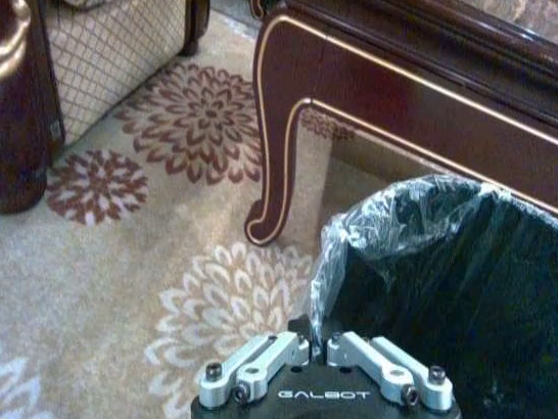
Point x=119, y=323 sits 61.6 centimetres from the camera.
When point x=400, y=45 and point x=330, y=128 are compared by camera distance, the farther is point x=330, y=128.
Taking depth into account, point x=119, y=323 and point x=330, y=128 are 88.3 centimetres apart.
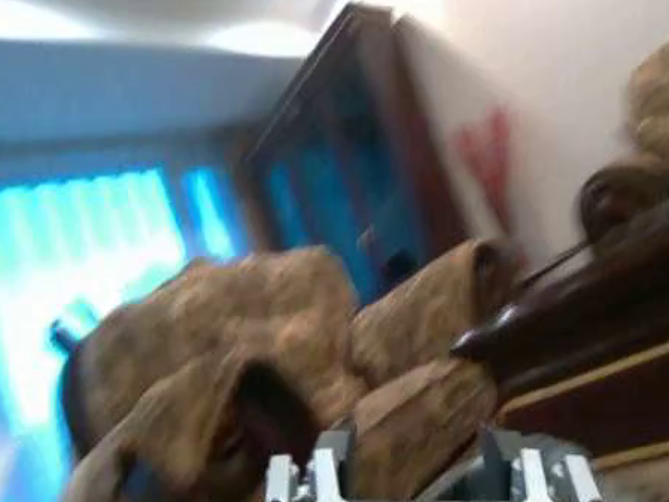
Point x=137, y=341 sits 143.4 centimetres from the camera.
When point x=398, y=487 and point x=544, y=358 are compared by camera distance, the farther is point x=398, y=487.
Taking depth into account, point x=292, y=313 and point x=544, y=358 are 112.3 centimetres apart.
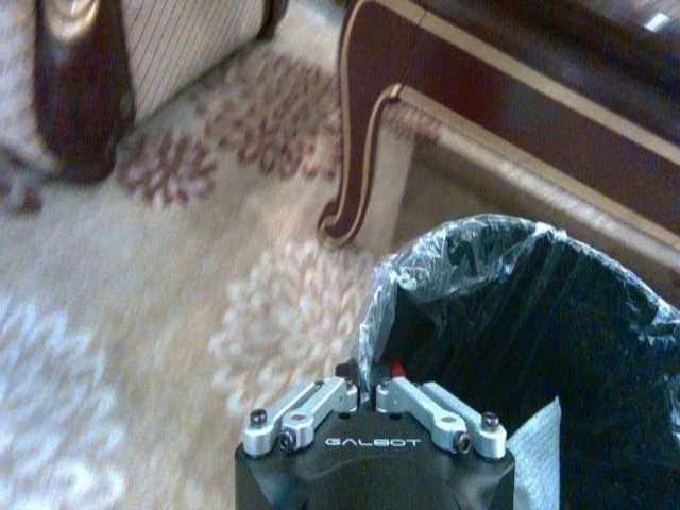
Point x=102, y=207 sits 66.8 centimetres from the camera.
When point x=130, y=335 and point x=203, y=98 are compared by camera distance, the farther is point x=203, y=98.
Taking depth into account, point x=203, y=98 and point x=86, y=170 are 37.5 centimetres apart.
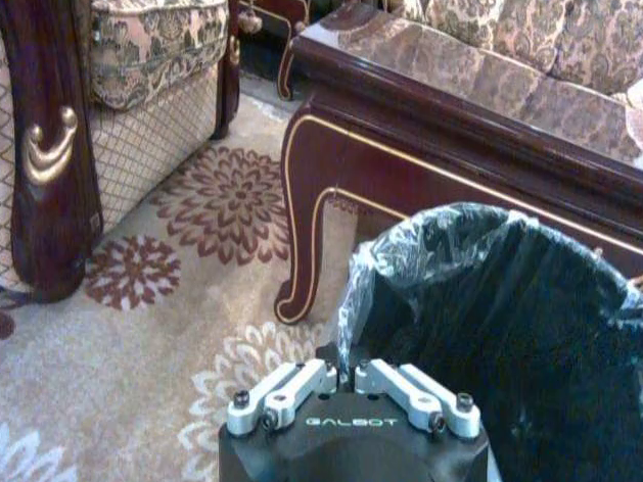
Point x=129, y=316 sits 73.5 centimetres from the camera.
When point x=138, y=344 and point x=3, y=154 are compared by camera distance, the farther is point x=138, y=344.
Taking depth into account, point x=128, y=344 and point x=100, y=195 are 26.9 centimetres apart.
